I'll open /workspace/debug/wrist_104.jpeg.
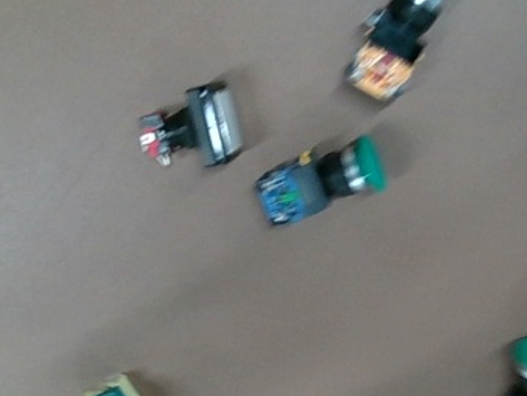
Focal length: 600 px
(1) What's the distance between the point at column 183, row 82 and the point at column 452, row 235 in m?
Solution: 0.207
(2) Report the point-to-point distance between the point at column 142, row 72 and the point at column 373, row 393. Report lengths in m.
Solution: 0.284
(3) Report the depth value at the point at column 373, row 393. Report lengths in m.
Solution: 0.440
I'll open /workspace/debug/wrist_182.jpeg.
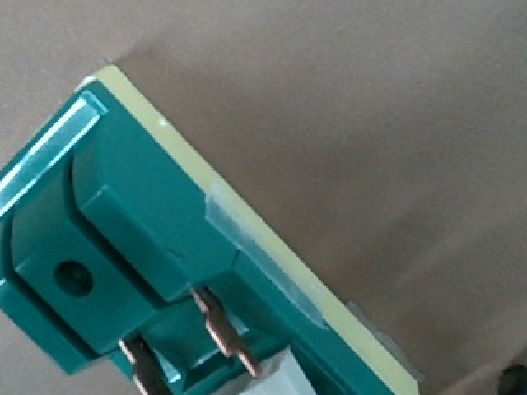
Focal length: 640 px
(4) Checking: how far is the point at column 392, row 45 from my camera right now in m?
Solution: 0.150
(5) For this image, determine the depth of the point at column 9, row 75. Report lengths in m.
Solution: 0.159
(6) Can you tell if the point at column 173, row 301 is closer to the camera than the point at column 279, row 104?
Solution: yes
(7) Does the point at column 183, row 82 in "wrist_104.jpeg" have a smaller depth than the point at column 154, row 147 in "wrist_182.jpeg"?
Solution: no
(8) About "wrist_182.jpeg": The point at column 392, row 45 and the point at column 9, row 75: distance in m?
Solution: 0.096
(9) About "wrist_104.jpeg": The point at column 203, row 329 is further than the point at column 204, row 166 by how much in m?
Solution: 0.062
